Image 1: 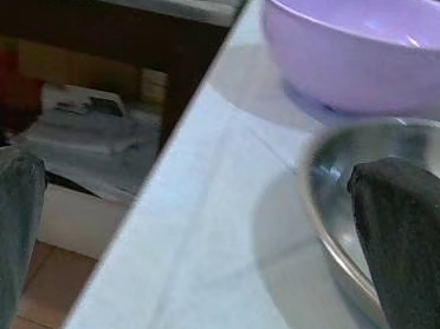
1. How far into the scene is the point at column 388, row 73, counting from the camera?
27.5 cm or so.
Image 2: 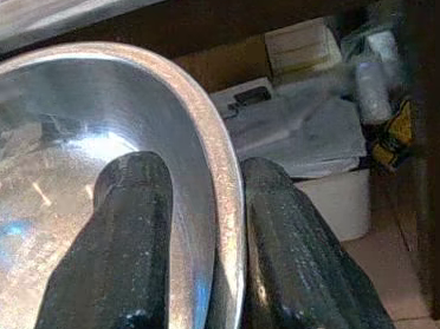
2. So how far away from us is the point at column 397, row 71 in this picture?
104.0 cm from the camera.
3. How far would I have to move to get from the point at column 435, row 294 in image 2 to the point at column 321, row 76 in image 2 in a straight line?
They're about 48.3 cm apart.
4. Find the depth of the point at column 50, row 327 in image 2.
About 5.9 cm from the camera.
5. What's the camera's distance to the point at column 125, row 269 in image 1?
18.4 cm or so.
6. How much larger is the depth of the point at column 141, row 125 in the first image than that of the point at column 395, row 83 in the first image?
That's about 82.2 cm.
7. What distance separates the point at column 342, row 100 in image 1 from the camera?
It's 30.4 cm away.
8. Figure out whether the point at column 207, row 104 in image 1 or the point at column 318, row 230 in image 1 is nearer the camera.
The point at column 318, row 230 in image 1 is closest.
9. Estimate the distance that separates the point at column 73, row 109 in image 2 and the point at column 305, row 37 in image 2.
Looks like 98.0 cm.
